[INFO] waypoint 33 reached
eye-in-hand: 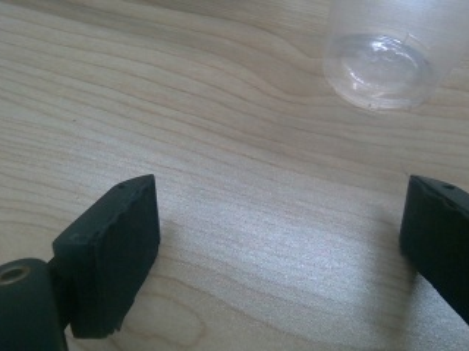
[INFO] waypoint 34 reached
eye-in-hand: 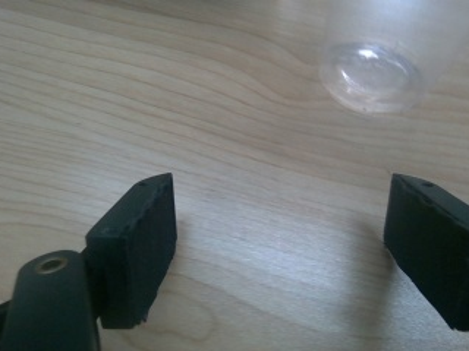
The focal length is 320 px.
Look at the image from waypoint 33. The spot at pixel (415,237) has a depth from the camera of 8.1 cm.
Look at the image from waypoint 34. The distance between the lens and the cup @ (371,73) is 13.6 cm.
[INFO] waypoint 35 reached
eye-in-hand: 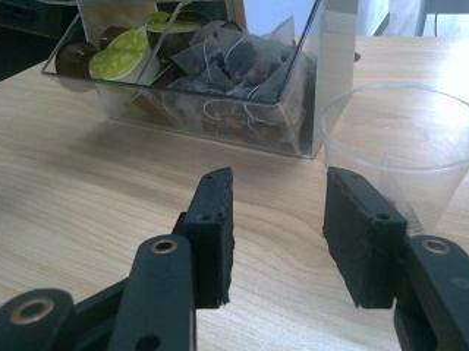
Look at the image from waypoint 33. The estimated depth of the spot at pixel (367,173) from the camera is 11.3 cm.
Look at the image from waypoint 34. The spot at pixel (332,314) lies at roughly 9.5 cm from the camera.
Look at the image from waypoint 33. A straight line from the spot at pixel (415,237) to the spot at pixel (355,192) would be 3.2 cm long.
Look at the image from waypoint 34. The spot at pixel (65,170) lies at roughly 12.3 cm from the camera.
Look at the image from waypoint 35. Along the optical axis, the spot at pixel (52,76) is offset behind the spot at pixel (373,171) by 19.4 cm.
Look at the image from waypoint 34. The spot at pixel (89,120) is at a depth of 13.5 cm.
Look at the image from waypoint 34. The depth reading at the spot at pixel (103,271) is 6.3 cm.
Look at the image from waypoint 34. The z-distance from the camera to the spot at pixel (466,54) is 15.2 cm.
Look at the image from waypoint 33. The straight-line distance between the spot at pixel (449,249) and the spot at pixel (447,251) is 0.1 cm.
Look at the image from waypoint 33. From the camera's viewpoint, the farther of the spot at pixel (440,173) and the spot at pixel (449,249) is the spot at pixel (440,173).
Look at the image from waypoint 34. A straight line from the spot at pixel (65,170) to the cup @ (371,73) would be 13.1 cm long.
